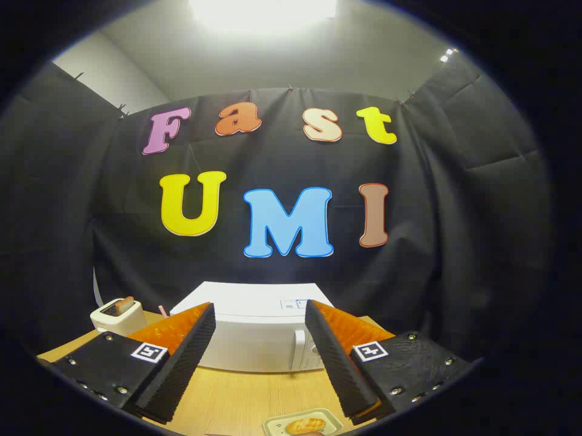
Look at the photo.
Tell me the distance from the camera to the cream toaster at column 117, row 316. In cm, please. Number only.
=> 34.4
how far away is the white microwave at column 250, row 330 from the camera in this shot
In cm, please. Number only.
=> 35.2
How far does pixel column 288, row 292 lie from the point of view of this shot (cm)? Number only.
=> 57.3
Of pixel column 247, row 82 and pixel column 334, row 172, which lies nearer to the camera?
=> pixel column 334, row 172
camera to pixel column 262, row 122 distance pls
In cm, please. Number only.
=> 82.3
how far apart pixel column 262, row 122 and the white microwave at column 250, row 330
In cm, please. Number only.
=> 92.2
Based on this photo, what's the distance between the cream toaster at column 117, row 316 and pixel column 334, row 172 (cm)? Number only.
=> 98.4
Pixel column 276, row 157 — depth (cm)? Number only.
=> 79.0
